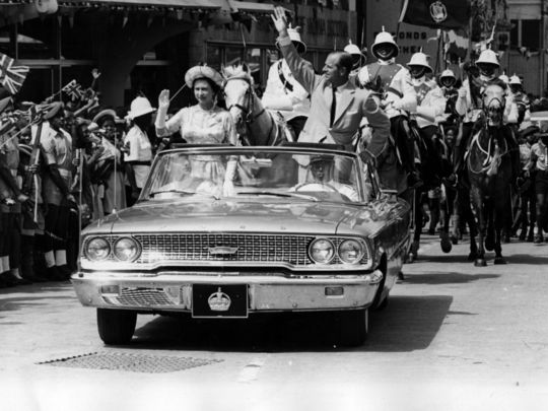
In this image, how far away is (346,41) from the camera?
40396mm

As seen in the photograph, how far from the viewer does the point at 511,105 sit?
65.3 feet

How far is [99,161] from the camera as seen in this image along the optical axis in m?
18.7

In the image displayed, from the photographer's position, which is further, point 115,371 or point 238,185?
point 238,185

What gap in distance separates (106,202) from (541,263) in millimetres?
5303

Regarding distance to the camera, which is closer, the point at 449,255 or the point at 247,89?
the point at 247,89

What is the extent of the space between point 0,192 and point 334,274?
566 cm

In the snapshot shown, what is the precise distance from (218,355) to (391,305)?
3.55 metres

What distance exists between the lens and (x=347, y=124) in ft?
49.6

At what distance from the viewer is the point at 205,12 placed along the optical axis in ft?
84.8

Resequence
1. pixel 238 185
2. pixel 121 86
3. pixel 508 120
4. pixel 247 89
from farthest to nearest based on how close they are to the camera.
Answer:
pixel 121 86 > pixel 508 120 > pixel 247 89 > pixel 238 185

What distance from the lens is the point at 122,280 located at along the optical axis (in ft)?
36.9

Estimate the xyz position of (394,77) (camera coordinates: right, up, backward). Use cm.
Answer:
(141, 150, -1905)

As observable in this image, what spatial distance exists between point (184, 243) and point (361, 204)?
5.78 feet

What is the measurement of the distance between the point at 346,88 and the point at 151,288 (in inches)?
180

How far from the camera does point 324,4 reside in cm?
3865

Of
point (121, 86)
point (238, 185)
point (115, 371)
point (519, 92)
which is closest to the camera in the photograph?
point (115, 371)

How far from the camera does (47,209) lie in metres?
17.0

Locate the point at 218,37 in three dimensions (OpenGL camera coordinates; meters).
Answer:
(-1.11, 3.37, -32.60)

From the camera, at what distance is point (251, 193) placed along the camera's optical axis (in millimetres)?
12439

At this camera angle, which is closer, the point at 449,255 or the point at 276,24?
the point at 276,24

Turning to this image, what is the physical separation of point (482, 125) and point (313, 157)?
7123mm

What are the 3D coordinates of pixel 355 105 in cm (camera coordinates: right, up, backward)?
(76, 93, -1512)
